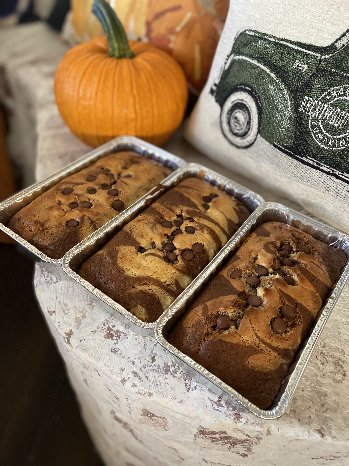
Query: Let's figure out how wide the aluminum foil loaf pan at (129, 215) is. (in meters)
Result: 0.097
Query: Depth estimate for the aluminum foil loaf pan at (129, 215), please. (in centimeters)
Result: 47.1
